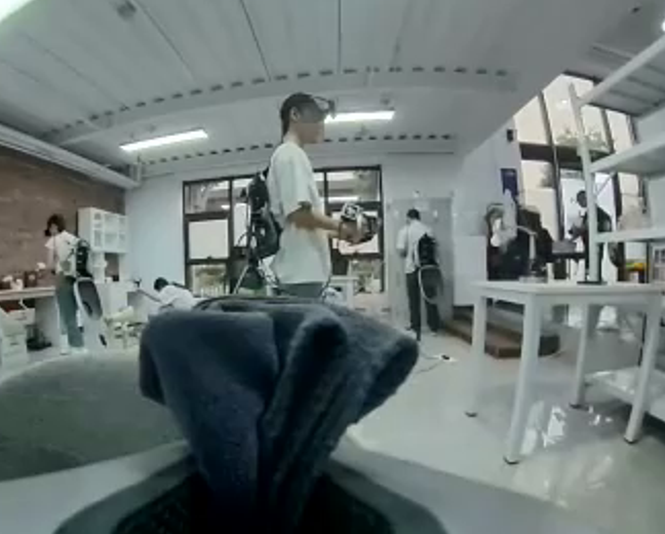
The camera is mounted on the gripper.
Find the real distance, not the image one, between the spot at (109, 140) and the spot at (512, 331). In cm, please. approximately 580.1 cm
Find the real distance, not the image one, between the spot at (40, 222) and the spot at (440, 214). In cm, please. approximately 577.4 cm
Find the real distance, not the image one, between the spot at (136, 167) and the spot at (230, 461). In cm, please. approximately 580.5 cm
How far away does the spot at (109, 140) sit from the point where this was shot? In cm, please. approximately 360.2 cm
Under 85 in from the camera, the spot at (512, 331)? no
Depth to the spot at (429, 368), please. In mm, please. approximately 2676 mm
